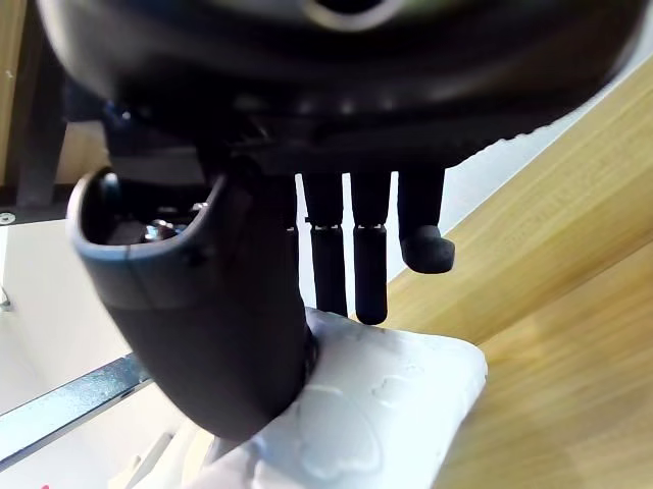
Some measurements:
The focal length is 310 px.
(1) Estimate depth: the spot at (415, 411).
a. 0.084 meters b. 0.136 meters c. 0.052 meters
Solution: a. 0.084 meters
(2) Is the spot at (566, 342) more in the foreground than the spot at (321, 458)?
a. Yes b. No
Solution: b. No
(3) Is it the spot at (229, 457) or the spot at (489, 422) that's farther from the camera?
a. the spot at (229, 457) b. the spot at (489, 422)
Solution: b. the spot at (489, 422)
